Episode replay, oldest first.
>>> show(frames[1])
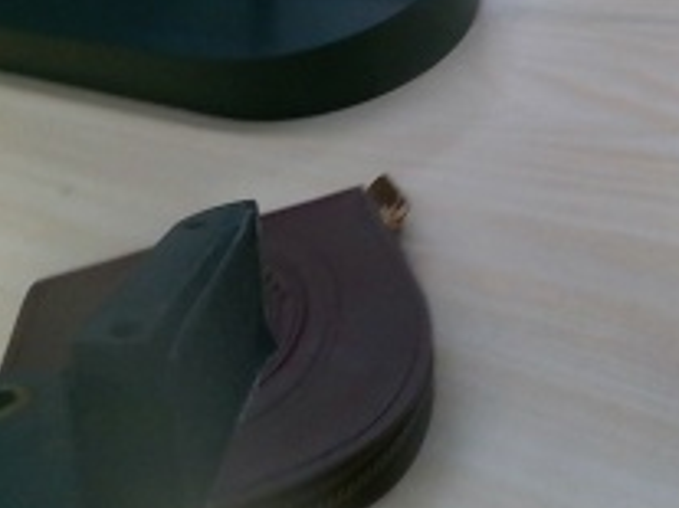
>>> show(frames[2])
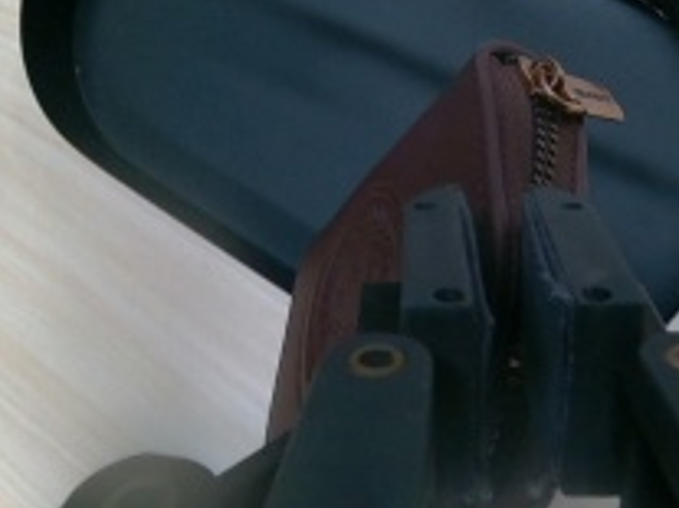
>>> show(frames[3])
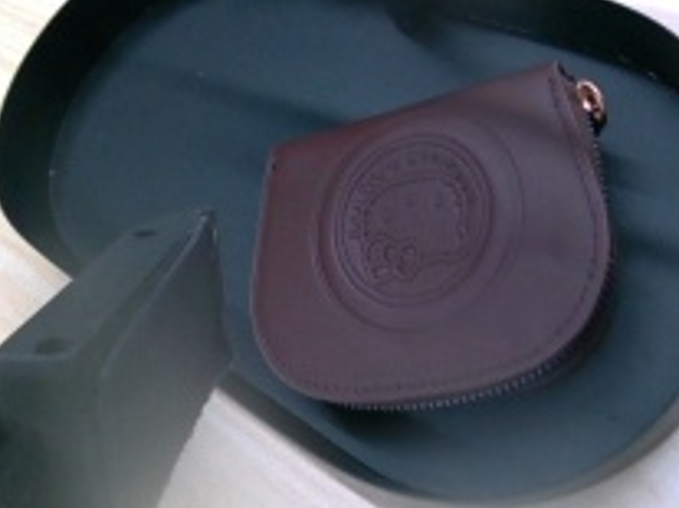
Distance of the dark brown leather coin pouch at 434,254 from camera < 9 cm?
No
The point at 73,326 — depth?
It's roughly 7.4 cm from the lens.
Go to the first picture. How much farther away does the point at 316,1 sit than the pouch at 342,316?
14.7 cm.
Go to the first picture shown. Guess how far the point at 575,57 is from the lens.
25.8 cm from the camera.
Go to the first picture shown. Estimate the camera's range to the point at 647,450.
The depth is 16.1 cm.
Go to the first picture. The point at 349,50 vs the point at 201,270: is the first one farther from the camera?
Yes
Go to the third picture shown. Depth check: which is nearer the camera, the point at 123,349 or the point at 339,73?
The point at 123,349 is closest.
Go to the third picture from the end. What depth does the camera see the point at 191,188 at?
About 26.2 cm.
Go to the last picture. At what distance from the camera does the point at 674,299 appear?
Depth: 18.5 cm.
